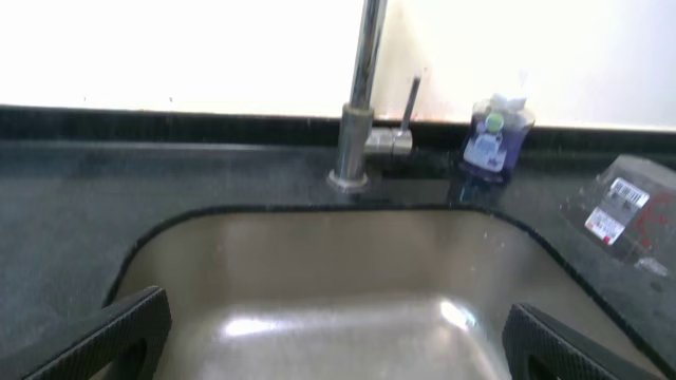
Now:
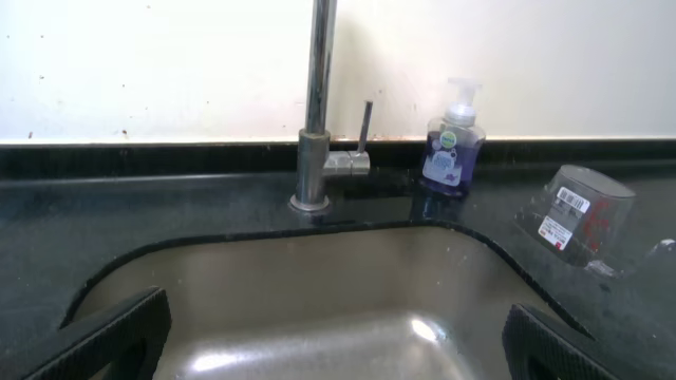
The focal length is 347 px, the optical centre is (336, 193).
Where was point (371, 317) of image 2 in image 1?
[401, 297]
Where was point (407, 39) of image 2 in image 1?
[458, 14]
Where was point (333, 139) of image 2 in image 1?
[375, 117]
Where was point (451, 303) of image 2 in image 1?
[484, 290]
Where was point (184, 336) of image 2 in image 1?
[220, 300]
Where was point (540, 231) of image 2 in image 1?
[587, 223]
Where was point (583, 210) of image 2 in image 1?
[640, 204]
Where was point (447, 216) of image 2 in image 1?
[487, 202]
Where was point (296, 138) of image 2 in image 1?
[338, 114]
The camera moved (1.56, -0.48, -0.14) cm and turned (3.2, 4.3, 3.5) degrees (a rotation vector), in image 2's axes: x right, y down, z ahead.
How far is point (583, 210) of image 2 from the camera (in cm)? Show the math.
In image 1: (640, 204)
Lens distortion: small
With the camera's turn undone = (640, 204) rotated by (-3.2, -4.3, -3.5) degrees = (598, 205)
Shift in x = 598 - 583 = 15 px
Pixels from centre = 598 - 336 = 262 px
Depth = (focal length × move right - pixels from centre × move ahead) / shift = (347 × 1.56 - 262 × (-0.14)) / 15 = (541.32 - (-36.68)) / 15 = 578 / 15 = 38.5 cm
